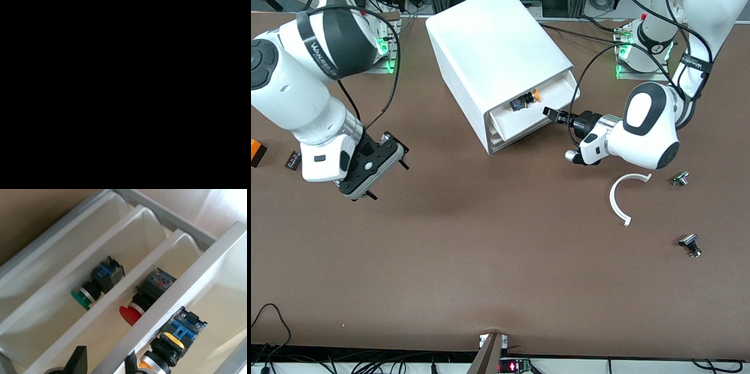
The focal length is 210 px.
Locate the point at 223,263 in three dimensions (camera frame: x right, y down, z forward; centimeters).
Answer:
(10.8, -2.0, 22.5)

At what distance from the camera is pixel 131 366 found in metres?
0.129

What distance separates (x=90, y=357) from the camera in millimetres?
289

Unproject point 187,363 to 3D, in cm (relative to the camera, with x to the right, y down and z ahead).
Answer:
(8.5, 11.0, 28.0)

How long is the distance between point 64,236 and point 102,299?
125 mm

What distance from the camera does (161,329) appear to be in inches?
7.31

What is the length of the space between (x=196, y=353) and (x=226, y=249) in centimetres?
16.8

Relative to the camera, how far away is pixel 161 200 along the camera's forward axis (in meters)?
0.469

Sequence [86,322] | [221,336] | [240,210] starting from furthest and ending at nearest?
1. [240,210]
2. [221,336]
3. [86,322]

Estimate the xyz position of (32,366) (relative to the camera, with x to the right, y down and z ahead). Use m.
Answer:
(-0.094, 0.088, 0.214)

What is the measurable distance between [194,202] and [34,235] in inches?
18.72

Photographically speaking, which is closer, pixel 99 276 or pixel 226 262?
pixel 226 262

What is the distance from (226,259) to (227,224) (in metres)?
0.901

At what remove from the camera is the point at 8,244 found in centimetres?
27.7

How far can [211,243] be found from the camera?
247mm

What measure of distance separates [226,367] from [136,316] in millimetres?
106

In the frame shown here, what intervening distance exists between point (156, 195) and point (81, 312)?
0.295 m

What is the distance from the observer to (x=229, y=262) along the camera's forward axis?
0.734 ft

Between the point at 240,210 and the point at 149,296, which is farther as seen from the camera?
the point at 240,210

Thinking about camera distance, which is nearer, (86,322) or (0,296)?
(86,322)

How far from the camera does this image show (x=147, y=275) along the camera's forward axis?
26.6cm

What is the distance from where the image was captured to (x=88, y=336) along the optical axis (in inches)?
9.84

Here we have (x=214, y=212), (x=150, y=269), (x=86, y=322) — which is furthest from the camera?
(x=214, y=212)
